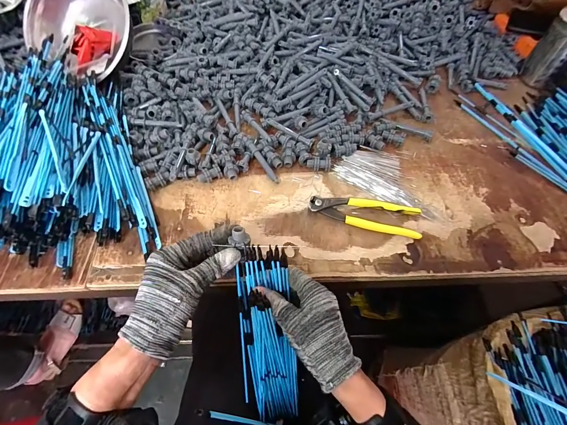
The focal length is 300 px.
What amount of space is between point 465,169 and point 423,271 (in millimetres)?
208

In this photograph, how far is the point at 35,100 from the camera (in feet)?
1.448

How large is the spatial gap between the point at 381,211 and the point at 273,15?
489mm

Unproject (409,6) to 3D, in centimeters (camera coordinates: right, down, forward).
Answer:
(28.4, -46.5, 68.1)

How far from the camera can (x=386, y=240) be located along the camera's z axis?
441 millimetres

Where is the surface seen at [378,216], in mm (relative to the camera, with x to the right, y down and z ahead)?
(145, 6, 462)

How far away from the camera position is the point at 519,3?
0.661 metres

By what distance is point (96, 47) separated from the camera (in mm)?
554

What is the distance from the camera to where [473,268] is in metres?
0.417

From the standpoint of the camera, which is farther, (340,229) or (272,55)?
(272,55)

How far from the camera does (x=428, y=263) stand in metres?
0.418

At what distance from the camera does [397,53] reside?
0.652 metres

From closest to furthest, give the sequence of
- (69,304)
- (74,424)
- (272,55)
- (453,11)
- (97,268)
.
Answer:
(74,424), (97,268), (272,55), (453,11), (69,304)

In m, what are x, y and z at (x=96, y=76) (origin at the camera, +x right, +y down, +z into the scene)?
(-0.341, -0.249, 0.553)

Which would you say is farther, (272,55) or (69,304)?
(69,304)

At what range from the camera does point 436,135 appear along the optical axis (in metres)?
0.538

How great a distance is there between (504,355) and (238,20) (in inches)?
30.92

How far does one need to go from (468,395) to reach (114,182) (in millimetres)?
647

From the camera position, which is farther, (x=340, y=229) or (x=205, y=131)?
(x=205, y=131)

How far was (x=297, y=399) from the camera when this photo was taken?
0.414 metres

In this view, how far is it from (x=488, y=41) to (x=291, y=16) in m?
0.428

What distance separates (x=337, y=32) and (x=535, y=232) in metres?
0.533

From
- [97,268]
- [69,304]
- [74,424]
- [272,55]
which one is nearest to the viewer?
[74,424]
